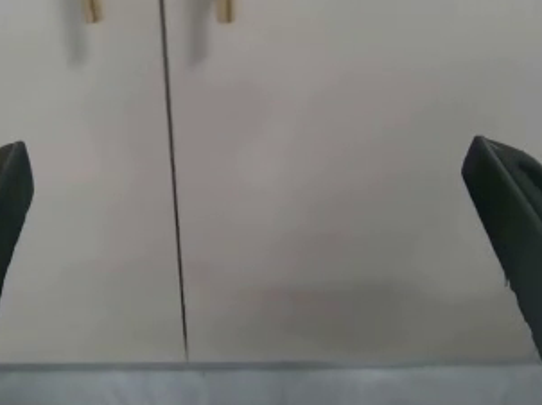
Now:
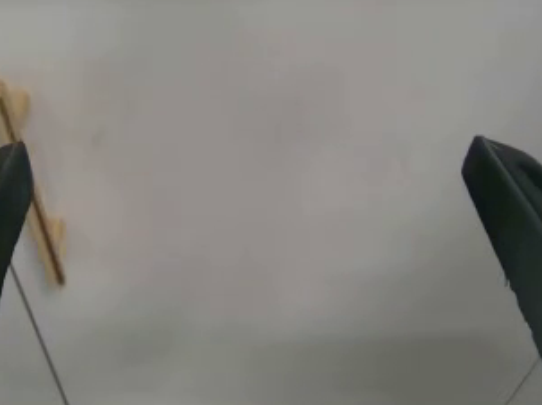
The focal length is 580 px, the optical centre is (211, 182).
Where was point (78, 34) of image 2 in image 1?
out of view
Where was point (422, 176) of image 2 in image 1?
out of view
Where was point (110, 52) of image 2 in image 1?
out of view
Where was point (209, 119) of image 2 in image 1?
out of view
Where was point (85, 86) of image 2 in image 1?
out of view
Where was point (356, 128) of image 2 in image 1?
out of view
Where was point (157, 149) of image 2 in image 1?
out of view
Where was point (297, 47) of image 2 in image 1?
out of view
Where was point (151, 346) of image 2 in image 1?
[282, 141]
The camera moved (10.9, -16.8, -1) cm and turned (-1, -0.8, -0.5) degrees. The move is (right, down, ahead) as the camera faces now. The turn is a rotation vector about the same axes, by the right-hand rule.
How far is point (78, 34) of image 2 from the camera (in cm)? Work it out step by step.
Match in image 1: out of view, so can't triangulate
Depth by eye ≈ 25.1 cm
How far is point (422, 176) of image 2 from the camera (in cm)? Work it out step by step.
Match in image 1: out of view, so can't triangulate
Depth by eye ≈ 32.4 cm
